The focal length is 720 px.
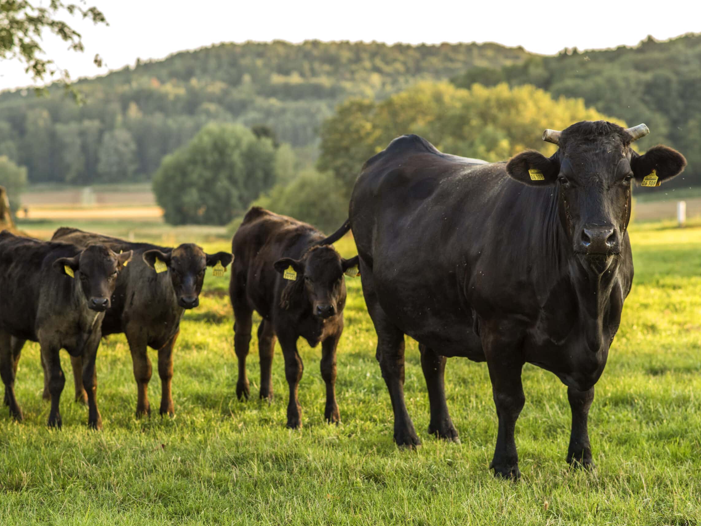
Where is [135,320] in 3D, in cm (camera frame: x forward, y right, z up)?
(801, -242, -65)

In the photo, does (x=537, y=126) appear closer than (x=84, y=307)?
No

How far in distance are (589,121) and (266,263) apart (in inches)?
179

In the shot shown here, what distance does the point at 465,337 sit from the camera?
5786mm

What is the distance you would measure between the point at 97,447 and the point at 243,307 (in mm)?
3154

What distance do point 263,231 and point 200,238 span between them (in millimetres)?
49800

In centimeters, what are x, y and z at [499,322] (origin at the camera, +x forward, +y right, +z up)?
(517, 108, -43)

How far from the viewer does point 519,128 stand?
6060cm

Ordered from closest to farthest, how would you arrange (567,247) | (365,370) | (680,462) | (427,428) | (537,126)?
(567,247) → (680,462) → (427,428) → (365,370) → (537,126)

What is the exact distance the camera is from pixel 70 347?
7.67 meters

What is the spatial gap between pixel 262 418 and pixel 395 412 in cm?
157

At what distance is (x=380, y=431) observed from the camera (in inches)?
274

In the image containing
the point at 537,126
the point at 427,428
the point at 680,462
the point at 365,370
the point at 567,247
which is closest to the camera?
the point at 567,247

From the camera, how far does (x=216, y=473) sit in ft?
18.4

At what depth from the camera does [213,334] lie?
11.6 m

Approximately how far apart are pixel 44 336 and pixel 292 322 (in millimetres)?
2620

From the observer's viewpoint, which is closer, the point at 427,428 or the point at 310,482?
the point at 310,482

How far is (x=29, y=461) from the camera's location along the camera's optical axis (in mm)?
5800

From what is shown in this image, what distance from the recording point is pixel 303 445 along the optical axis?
20.4ft

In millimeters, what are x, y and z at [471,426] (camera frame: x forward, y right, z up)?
(6937, 1166, -1583)

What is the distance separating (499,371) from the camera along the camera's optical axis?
5.24 metres

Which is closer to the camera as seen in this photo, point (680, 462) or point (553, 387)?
point (680, 462)

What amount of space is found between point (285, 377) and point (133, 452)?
2375 millimetres
